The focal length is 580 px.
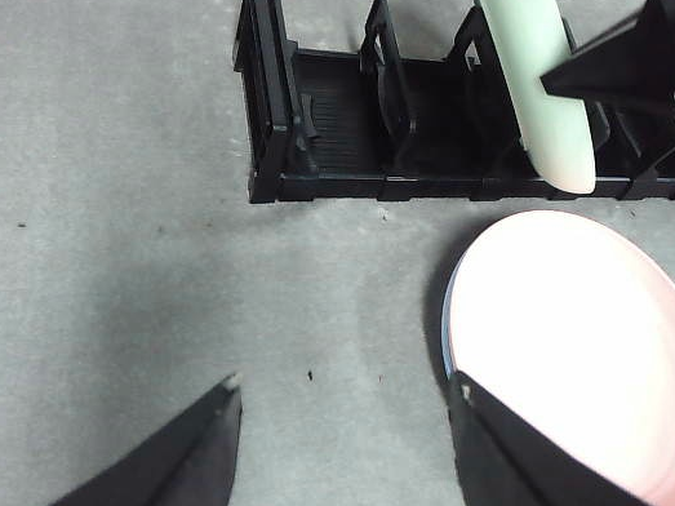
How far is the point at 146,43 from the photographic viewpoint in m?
0.404

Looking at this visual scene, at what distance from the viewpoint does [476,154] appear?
1.396 feet

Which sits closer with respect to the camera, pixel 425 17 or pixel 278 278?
pixel 278 278

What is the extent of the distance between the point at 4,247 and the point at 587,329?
1.201ft

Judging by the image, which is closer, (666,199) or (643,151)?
(643,151)

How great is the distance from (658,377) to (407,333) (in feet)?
0.584

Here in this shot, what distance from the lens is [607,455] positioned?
1.189 ft

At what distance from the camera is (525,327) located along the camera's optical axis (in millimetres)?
389

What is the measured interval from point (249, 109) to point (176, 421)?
322 mm

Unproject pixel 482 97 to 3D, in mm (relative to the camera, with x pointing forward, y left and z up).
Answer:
(430, -106, 115)

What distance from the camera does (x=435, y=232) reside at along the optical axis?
40.6cm

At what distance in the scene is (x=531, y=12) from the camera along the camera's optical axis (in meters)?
0.290

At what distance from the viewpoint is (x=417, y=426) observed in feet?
1.129

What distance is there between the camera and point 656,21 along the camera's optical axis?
26.6cm

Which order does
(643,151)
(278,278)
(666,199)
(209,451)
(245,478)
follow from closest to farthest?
(209,451) → (245,478) → (278,278) → (643,151) → (666,199)

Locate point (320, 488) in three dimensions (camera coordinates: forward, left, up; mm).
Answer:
(315, 9, -126)

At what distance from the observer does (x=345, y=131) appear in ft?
1.353

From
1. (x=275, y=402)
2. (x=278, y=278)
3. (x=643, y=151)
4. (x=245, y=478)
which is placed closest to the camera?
(x=245, y=478)

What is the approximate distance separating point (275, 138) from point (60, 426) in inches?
7.15

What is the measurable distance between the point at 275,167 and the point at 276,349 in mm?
106

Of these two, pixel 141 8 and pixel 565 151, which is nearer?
pixel 565 151

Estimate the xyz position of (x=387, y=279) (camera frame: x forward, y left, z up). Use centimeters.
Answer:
(38.0, -3.3, -1.7)

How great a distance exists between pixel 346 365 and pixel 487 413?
252 mm
